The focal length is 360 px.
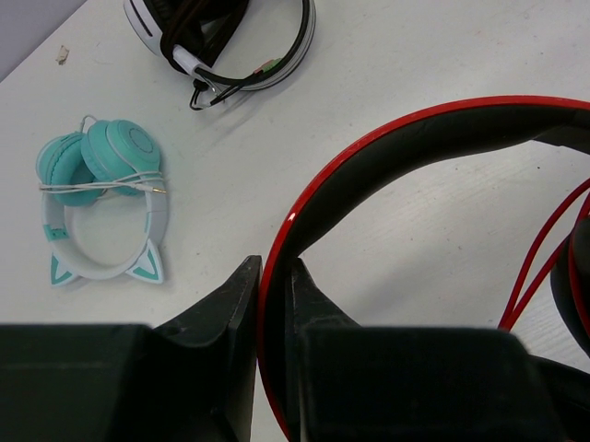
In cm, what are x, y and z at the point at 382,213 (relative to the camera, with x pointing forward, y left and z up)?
(34.6, -9.0, 1.1)

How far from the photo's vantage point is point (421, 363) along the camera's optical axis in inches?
1.24

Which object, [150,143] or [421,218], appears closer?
[421,218]

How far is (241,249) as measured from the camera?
0.392 m

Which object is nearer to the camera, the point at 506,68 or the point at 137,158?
the point at 506,68

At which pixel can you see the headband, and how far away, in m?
[387,148], 0.119 m

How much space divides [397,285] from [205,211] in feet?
0.734

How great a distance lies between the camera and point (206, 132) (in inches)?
16.80

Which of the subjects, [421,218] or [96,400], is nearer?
[96,400]

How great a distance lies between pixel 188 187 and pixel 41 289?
262 millimetres

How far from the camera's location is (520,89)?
1.041ft

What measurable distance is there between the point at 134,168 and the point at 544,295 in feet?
1.330

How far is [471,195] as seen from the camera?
32.0 cm

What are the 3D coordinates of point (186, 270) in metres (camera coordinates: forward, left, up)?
(0.413, 0.116, -0.052)

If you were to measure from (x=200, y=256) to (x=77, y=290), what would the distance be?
0.619 feet

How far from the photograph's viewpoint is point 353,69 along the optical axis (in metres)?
0.373

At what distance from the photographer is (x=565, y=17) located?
312mm

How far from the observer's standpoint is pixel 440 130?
0.117 meters
